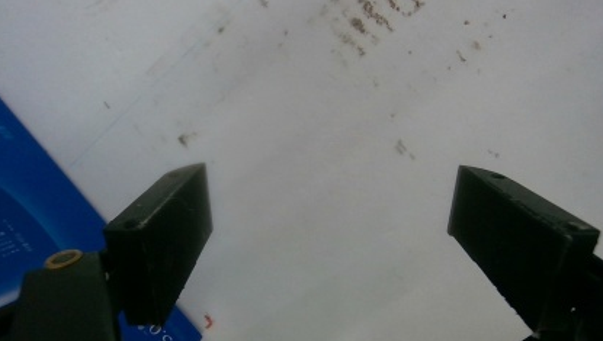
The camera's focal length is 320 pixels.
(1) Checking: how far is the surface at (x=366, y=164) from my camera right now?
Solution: That's 20.6 cm.
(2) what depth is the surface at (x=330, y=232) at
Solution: The depth is 21.6 cm.
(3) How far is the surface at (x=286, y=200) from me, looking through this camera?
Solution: About 21.4 cm.
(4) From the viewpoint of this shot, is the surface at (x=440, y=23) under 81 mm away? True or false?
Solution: false
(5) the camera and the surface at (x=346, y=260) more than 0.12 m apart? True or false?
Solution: true
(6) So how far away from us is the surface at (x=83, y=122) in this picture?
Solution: It's 21.5 cm away.
